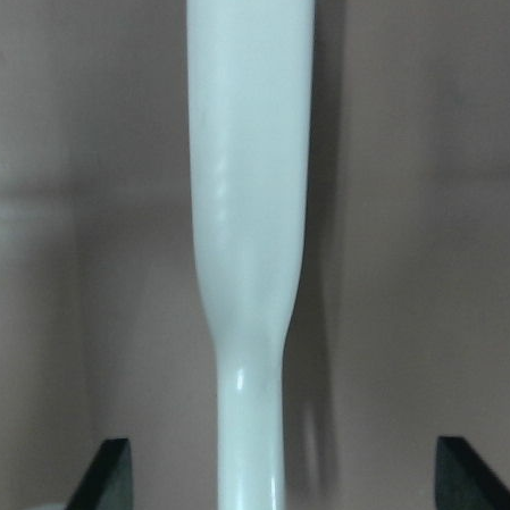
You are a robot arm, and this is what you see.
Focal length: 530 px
TCP correction for the brush handle at (x=250, y=35) (inches): left by 0.5; up by 5.0
the brush handle at (x=250, y=35) offset from fingertips along pointing direction (inches): 0.7
